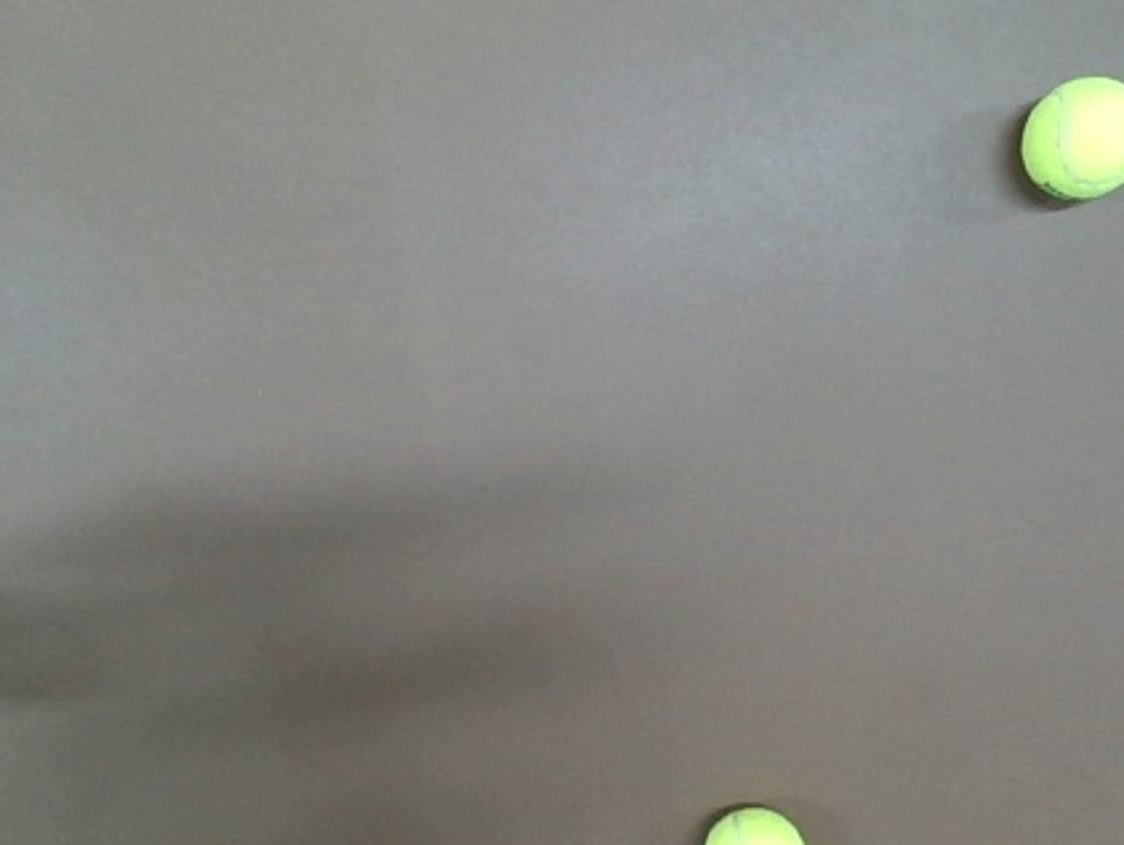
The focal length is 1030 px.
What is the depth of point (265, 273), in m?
0.636
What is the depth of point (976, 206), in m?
0.621
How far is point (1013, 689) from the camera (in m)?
0.682
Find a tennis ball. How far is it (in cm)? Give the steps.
Location: (1090, 126)
Opposite edges: (1085, 78), (1085, 198)
Size in pixels = 198 − 78 = 120 px
Actual size ≈ 6.4 cm
Depth = focal length × actual size / size in pixels = 1030 × 6.4 / 120 = 54.9 cm
